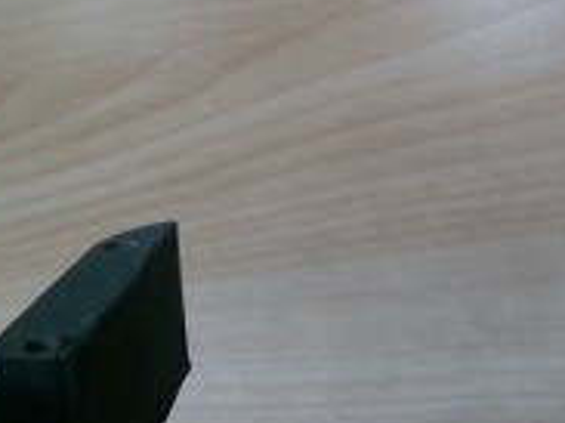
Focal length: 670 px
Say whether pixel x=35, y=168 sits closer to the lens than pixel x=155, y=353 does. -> No.
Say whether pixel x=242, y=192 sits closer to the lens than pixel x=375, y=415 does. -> No.
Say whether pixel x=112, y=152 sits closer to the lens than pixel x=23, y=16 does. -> Yes.
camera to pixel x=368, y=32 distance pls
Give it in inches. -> 7.7
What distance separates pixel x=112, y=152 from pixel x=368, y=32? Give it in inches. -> 3.3
